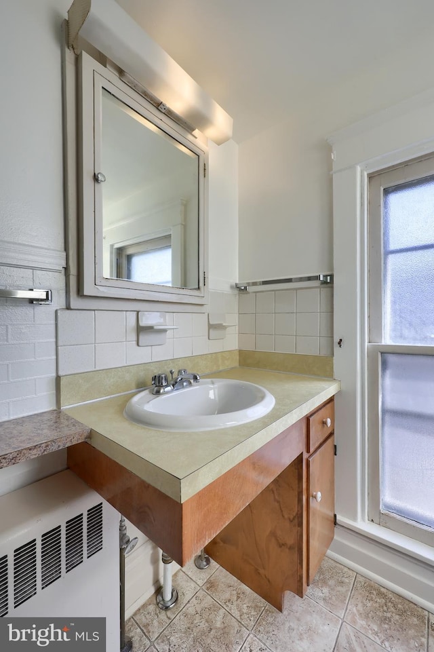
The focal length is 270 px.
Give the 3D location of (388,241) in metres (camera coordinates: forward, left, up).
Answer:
(1.17, -0.75, 0.37)

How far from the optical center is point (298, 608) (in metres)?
1.04

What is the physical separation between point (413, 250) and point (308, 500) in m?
1.07

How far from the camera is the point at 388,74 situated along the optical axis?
44.3 inches

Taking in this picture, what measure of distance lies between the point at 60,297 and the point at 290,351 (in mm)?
1050

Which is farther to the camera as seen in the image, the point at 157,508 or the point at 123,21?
the point at 123,21

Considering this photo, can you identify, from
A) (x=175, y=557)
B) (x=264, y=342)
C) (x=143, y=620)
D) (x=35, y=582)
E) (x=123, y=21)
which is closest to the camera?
(x=175, y=557)

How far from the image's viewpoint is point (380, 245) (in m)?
1.18

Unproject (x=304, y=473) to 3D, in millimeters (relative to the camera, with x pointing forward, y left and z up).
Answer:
(967, -313, -531)

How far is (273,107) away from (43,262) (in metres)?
1.34

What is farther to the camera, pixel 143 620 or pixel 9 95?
pixel 143 620

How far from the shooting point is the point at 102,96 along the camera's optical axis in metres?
0.92

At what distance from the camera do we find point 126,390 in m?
1.00

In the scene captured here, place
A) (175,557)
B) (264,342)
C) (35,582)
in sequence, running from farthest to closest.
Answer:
(264,342) > (35,582) > (175,557)

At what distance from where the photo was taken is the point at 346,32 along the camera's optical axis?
1.02m

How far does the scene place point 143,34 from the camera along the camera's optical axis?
34.2 inches

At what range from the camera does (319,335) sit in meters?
1.31

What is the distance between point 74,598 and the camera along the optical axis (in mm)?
727

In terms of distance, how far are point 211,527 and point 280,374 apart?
89cm

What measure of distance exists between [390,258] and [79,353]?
1.30m

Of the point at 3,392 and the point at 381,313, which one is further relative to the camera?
the point at 381,313

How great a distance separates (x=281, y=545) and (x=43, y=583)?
769 mm

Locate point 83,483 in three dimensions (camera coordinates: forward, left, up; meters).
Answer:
(0.78, 0.39, -0.46)
